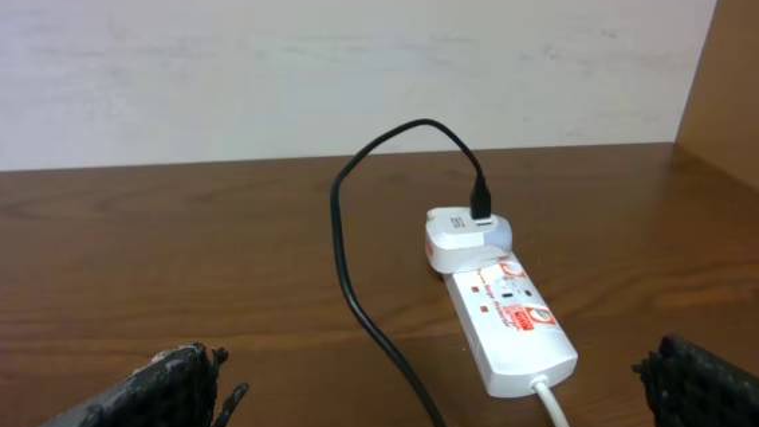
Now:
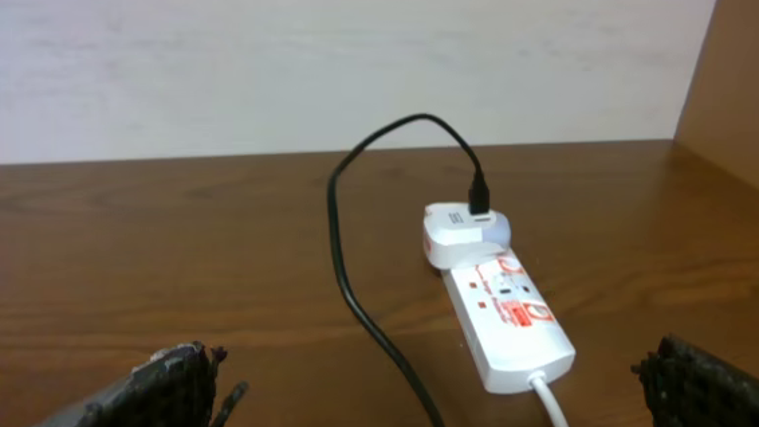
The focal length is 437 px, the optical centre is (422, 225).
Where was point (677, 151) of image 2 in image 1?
[679, 154]
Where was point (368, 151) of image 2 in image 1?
[369, 156]
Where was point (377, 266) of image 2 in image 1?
[379, 270]
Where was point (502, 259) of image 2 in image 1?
[504, 263]
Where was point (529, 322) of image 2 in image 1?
[531, 326]
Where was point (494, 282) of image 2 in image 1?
[496, 286]
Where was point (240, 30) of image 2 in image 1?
[242, 35]
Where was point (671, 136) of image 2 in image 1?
[672, 139]
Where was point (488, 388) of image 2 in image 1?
[491, 392]
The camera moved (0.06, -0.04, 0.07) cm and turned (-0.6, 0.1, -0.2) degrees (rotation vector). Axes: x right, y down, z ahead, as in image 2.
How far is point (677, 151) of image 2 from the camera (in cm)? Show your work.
Match in image 1: (679, 154)
Lens distortion: small
Without the rotation = (679, 154) rotated by (0.6, -0.1, 0.2) degrees = (679, 150)
Shift in x = 679 - 677 = 2 px, too small to triangulate
Depth: about 66.4 cm
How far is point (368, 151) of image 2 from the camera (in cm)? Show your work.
Match in image 1: (369, 156)
Lens distortion: small
Without the rotation = (369, 156) rotated by (0.6, -0.1, 0.2) degrees = (368, 151)
Shift in x = 368 - 368 = 0 px, too small to triangulate
Depth: about 62.3 cm
